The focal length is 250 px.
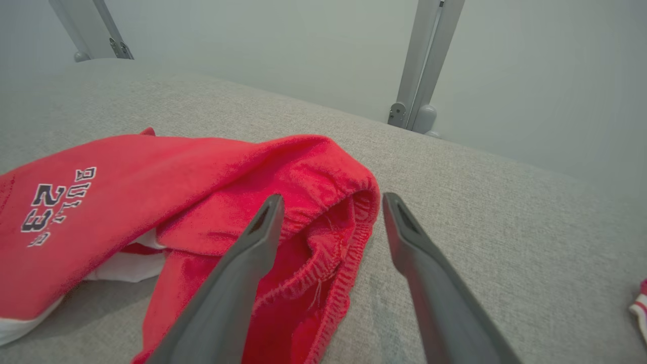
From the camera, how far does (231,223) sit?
0.13 meters

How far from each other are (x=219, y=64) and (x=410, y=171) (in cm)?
65.2

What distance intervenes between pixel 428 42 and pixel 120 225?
51.0 cm

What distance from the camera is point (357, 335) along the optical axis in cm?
13.3

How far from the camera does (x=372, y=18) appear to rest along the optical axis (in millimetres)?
440

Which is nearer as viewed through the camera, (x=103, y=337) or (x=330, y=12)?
(x=103, y=337)

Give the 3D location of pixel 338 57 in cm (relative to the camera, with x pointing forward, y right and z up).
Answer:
(52.0, 3.5, 25.9)

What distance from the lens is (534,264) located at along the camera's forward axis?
0.16 meters

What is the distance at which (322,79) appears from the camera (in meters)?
0.57

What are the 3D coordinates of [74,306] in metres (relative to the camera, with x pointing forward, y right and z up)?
(0.142, -0.148, -0.075)

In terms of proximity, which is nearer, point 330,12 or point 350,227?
point 350,227

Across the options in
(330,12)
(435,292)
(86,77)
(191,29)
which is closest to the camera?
(435,292)

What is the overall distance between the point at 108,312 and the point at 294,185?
13.3 cm

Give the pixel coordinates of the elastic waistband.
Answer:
(349, 213)

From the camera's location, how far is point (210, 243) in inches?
5.09

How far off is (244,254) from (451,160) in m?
0.23

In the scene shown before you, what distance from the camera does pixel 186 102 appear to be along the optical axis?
301mm

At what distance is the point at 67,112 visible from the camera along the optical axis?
0.931ft
